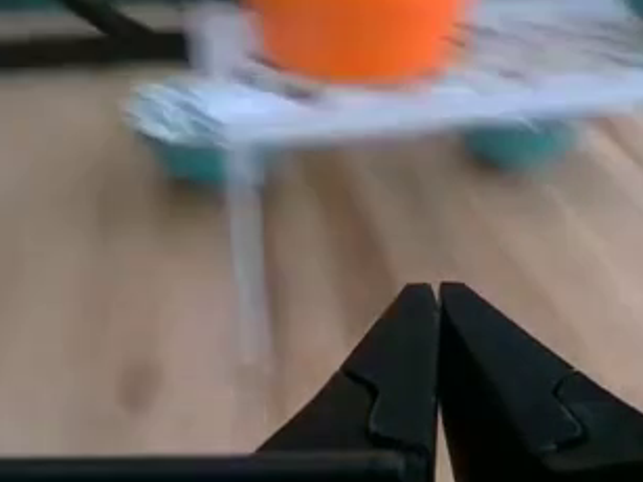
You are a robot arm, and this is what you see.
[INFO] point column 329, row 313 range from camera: 40.7 centimeters
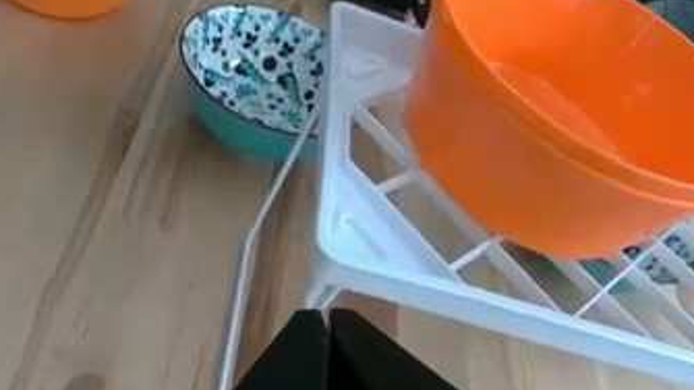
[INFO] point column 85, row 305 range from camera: 31.4 centimeters
